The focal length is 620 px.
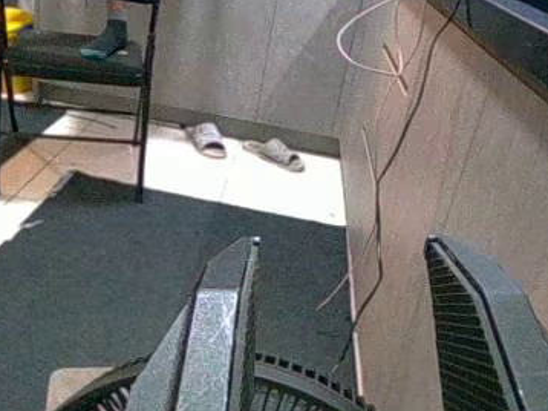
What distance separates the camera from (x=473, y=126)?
82.1 centimetres

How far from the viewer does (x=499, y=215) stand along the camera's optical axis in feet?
2.212

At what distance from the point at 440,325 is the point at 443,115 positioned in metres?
0.916

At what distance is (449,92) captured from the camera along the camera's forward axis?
96.4cm

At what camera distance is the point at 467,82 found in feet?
2.879

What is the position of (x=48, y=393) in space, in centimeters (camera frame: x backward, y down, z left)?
(-107.4, 31.8, 38.4)

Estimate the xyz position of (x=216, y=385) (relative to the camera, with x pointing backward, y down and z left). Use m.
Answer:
(-0.075, 0.021, 0.007)

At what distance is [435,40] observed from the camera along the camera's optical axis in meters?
1.114

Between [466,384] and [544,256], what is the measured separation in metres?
0.504

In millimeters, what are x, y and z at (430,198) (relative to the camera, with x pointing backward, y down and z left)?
(-964, -12, -244)

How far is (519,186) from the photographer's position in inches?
24.96

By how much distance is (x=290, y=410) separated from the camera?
42.9 centimetres

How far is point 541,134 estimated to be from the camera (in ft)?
1.968

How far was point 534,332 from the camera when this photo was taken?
81mm
